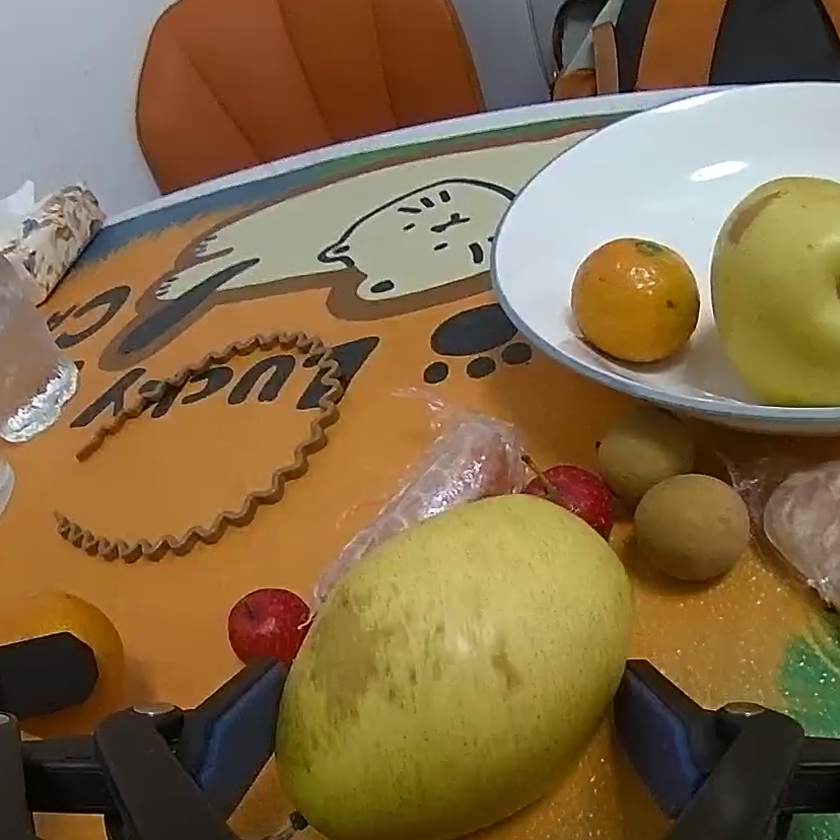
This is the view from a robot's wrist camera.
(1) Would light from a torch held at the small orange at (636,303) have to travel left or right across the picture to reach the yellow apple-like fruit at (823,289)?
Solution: right
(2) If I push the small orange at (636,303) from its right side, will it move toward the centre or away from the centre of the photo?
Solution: toward the centre
